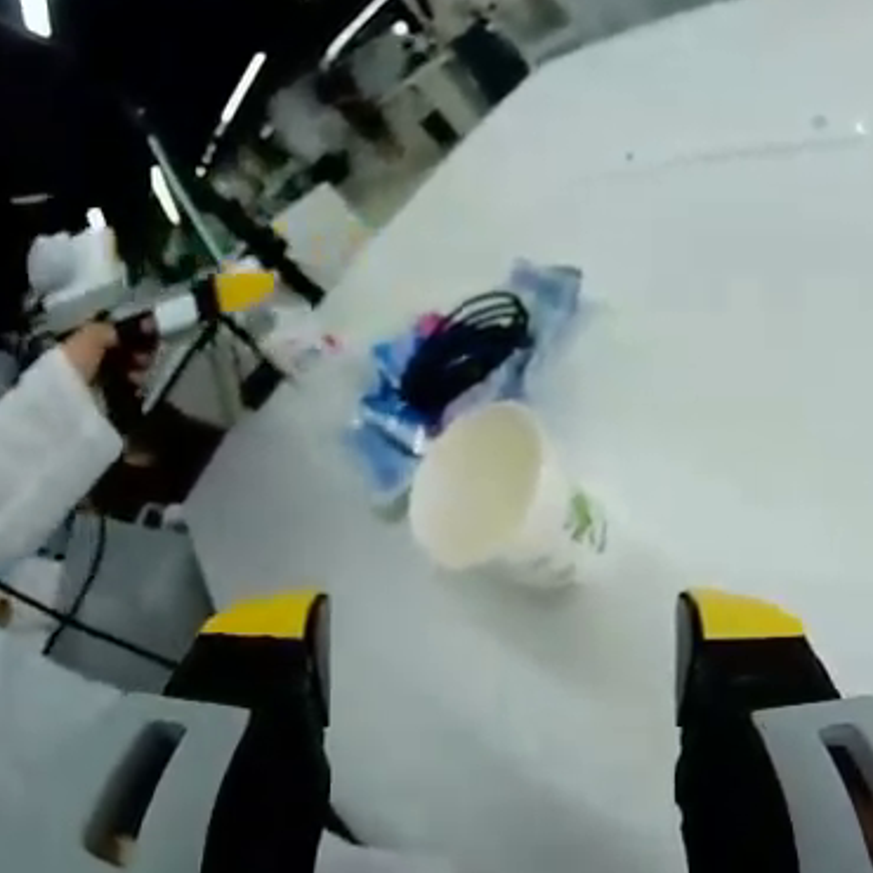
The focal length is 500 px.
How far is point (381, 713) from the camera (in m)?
0.232
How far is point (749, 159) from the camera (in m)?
0.341
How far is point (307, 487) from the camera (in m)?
0.438
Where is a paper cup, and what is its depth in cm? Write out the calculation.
Pixel: (496, 506)
Endpoints: (444, 434), (553, 586)
Size in pixels = sqrt((553 - 444)^2 + (586 - 434)^2) = 187 px
Actual size: about 8.1 cm
Depth = focal length * actual size / size in pixels = 500 * 8.1 / 187 = 21.7 cm
